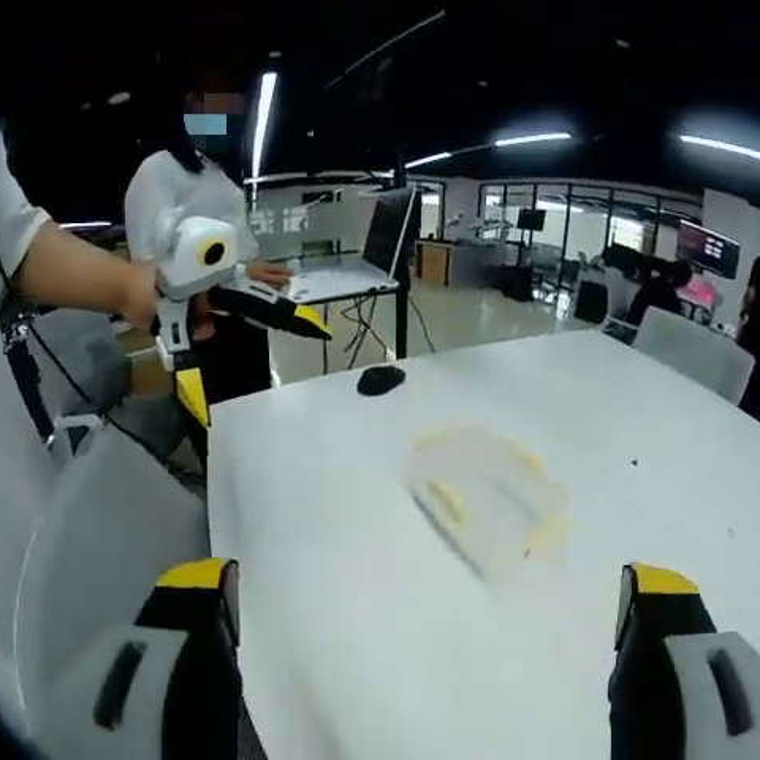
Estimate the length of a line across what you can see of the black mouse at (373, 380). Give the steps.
Physical size ≈ 9.1 cm
Endpoints: (357, 380), (404, 380)
Size in the image = 404 - 357 = 47 px
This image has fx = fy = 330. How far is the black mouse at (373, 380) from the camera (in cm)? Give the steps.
Depth = focal length × physical size / size in the image = 330 × 9.1 / 47 = 63.9 cm
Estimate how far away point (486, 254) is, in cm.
486.8
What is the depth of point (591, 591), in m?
0.278
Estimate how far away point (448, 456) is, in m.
0.468
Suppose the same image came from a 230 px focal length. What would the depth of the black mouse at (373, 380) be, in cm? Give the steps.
Depth = focal length × physical size / size in the image = 230 × 9.1 / 47 = 44.5 cm
